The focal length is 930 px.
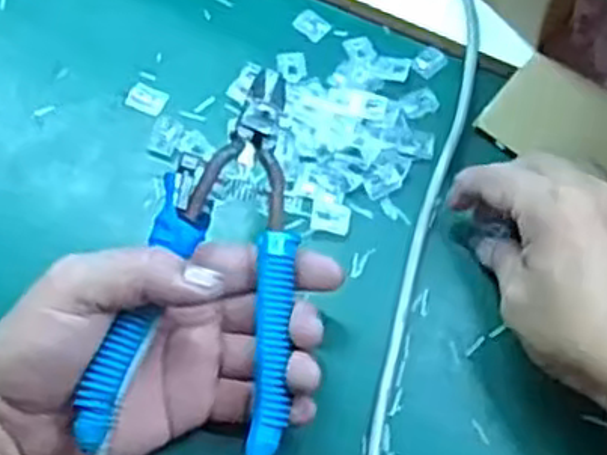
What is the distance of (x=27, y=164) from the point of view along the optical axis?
540 millimetres

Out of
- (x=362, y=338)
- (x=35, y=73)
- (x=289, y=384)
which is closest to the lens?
(x=289, y=384)

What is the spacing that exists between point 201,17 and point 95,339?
0.236m

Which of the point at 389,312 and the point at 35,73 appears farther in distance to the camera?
the point at 35,73

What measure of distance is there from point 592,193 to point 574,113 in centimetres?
11.4

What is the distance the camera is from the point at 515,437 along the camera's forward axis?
464mm

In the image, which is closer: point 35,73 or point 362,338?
point 362,338

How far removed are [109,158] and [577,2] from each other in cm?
28.9

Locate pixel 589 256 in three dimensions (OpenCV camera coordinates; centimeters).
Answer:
(12.8, 1.3, 40.6)

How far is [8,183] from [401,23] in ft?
0.809

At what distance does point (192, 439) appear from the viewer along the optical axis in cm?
47.0

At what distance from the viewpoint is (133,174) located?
53.5 centimetres

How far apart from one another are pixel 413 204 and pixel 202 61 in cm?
15.5

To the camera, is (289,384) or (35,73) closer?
(289,384)

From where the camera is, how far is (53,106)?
21.81 inches

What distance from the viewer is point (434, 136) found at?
533 millimetres

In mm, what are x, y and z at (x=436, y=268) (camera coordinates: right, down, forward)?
(72, 22, 499)

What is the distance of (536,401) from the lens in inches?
18.52

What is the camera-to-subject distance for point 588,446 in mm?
460

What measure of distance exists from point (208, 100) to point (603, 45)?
23.6 centimetres

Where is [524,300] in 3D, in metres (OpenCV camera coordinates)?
(0.103, 0.034, 0.429)

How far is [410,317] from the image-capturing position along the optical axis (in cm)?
49.0

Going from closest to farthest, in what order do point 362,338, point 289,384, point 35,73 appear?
point 289,384, point 362,338, point 35,73
